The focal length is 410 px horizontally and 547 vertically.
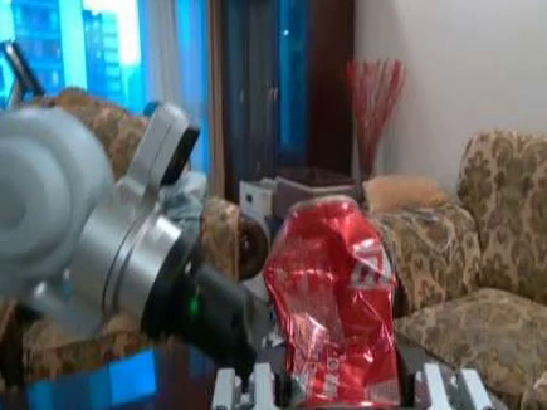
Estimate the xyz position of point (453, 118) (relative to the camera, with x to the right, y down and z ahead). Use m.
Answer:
(1.026, -0.371, 2.252)

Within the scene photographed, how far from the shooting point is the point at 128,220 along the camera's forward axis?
0.318 m

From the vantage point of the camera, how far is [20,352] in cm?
134.9

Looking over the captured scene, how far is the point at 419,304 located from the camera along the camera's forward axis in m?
1.518

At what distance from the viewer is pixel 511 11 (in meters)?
1.928

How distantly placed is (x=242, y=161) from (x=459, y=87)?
2.156m

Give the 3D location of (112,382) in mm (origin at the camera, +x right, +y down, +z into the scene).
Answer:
(-390, 327, 1037)

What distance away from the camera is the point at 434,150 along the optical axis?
2.377 meters

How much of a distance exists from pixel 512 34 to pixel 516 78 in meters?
0.165

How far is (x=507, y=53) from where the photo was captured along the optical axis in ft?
6.414

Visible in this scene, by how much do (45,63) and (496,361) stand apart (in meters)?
3.760

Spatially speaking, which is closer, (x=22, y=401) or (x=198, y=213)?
(x=22, y=401)

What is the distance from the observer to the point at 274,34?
10.373 ft

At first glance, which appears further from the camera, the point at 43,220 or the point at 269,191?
the point at 269,191

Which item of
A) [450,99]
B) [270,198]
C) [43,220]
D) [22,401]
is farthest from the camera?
[270,198]

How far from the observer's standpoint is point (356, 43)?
9.587 ft

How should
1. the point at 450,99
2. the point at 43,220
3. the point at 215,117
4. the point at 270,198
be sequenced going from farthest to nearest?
the point at 215,117, the point at 270,198, the point at 450,99, the point at 43,220

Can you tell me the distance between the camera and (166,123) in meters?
0.317

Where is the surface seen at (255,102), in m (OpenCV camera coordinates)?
(-0.137, -0.646, 3.519)

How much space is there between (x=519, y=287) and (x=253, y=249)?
3.650 ft

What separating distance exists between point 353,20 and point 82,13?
7.725ft

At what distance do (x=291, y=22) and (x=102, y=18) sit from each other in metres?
1.839

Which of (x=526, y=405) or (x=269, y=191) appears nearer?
(x=526, y=405)
